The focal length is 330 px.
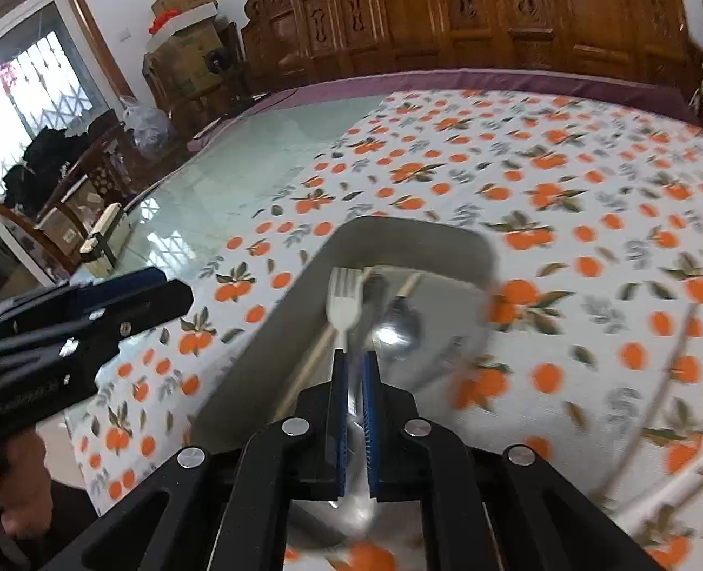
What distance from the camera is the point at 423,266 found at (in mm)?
257

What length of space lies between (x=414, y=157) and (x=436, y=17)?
100.2cm

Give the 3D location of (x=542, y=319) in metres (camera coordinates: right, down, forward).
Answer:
(0.132, 0.024, 0.203)

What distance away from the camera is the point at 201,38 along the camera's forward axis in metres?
1.382

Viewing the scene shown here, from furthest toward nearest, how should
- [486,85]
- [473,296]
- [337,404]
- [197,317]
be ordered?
[486,85]
[197,317]
[473,296]
[337,404]

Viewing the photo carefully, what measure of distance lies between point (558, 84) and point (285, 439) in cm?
106.7

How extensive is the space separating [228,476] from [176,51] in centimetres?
205.6

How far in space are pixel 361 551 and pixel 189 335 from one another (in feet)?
0.844

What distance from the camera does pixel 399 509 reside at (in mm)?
157

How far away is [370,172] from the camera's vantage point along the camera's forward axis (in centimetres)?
40.1

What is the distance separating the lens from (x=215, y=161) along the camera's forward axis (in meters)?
0.682

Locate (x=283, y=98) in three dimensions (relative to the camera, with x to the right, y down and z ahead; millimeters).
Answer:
(-327, -891, 1386)

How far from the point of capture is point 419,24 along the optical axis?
961 mm

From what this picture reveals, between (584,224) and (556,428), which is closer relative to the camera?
(556,428)

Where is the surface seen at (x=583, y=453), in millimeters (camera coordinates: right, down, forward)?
(132, 97, 138)

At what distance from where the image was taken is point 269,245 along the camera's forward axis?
0.365m

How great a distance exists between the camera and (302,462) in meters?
0.072

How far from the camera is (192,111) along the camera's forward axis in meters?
1.472

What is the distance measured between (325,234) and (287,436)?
0.281 metres

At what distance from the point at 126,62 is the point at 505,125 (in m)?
2.237

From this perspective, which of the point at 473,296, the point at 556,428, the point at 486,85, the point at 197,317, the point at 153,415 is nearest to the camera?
the point at 556,428

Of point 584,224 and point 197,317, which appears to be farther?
point 197,317

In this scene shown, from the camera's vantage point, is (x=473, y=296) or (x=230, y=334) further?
(x=230, y=334)
